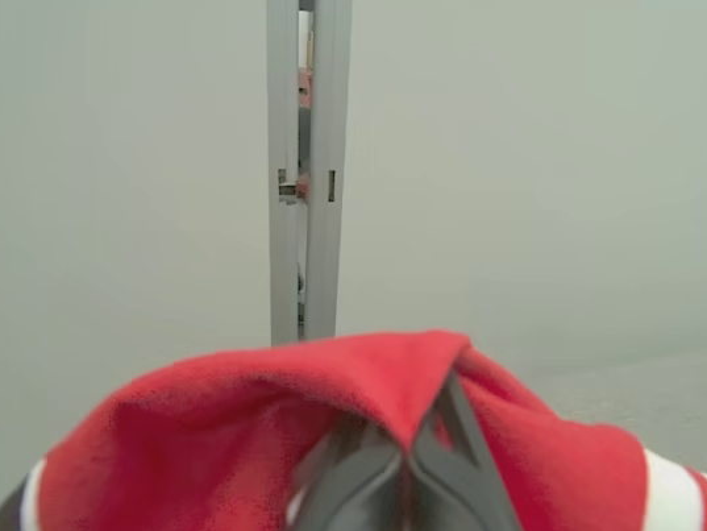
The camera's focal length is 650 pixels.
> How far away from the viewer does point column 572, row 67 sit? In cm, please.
78.9 cm
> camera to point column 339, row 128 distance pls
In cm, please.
71.6 cm
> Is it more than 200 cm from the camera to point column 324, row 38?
nope
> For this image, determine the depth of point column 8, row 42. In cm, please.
58.5 cm
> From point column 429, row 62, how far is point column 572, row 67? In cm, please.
19.3 cm
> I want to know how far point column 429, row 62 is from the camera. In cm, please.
72.5 cm
